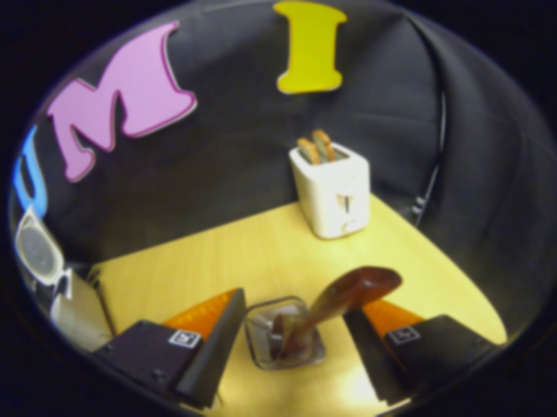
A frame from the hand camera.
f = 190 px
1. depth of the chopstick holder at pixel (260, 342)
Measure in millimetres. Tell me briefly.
Looks like 165 millimeters.
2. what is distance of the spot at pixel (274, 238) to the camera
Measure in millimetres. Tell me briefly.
About 423 millimeters from the camera.
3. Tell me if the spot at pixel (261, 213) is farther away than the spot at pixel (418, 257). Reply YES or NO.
YES
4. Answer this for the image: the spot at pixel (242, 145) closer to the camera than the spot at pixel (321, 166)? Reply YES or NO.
NO
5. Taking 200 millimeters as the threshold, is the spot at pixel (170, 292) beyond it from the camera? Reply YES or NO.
YES
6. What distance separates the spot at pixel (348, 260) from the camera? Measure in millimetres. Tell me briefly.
Looks like 318 millimeters.
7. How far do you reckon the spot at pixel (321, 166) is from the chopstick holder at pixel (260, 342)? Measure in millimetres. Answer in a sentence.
It comes to 308 millimeters.
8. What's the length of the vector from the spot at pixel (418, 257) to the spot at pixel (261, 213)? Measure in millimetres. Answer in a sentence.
That's roughly 402 millimeters.
